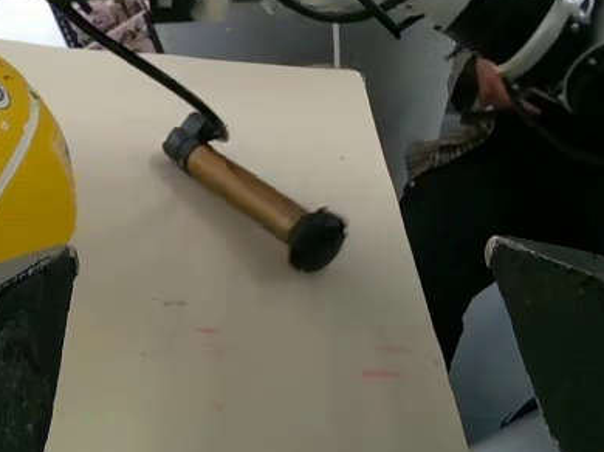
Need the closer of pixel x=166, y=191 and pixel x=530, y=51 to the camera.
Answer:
pixel x=530, y=51
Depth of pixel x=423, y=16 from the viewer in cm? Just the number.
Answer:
35.0
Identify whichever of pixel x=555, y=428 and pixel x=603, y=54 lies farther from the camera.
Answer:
pixel x=603, y=54
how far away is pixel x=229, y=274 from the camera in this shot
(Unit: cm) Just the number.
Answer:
40.1
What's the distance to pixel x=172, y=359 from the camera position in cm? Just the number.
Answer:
33.2
